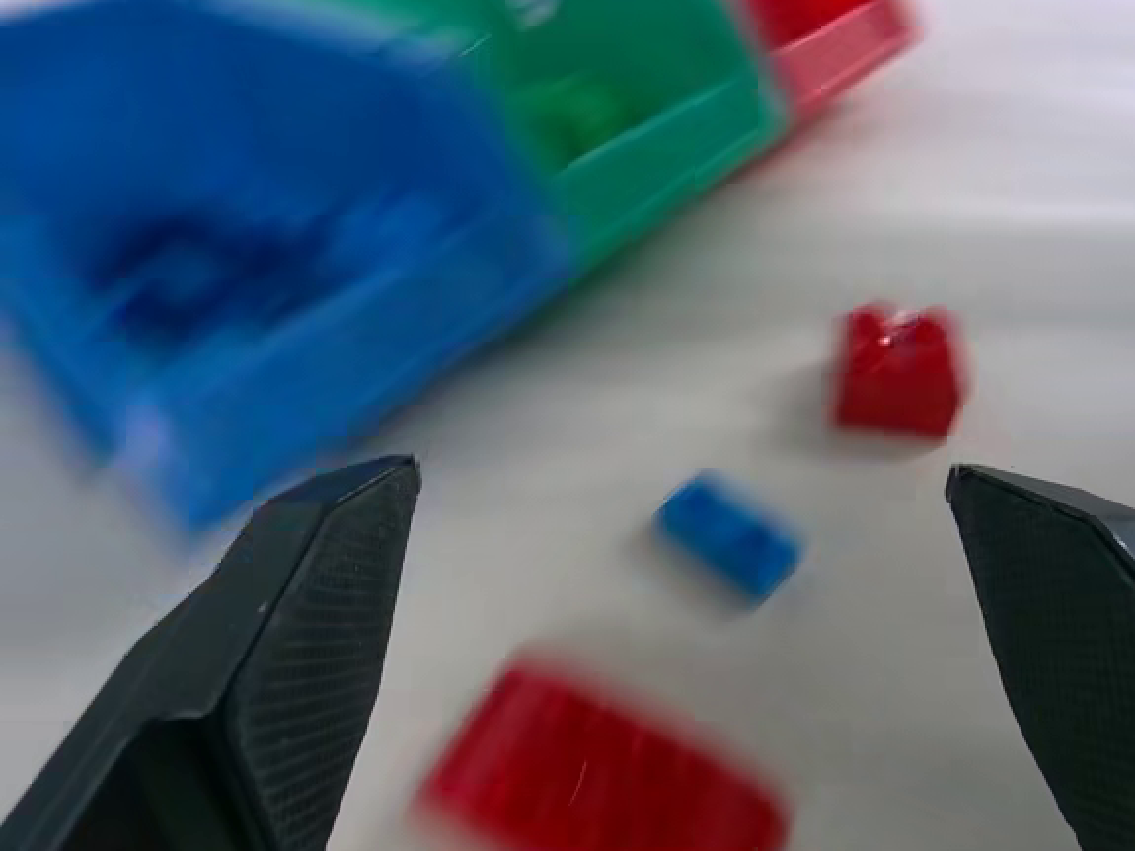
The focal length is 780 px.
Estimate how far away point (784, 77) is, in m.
0.298
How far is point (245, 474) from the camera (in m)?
0.173
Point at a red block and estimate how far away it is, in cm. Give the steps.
Pixel: (901, 386)
Edges: (839, 362), (962, 377)
Apparent size = √((962 − 839)² + (377 − 362)²) = 124 px
True size ≈ 3.3 cm
Depth = focal length × true size ÷ apparent size = 780 × 3.3 ÷ 124 = 20.8 cm
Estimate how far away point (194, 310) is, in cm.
23.9
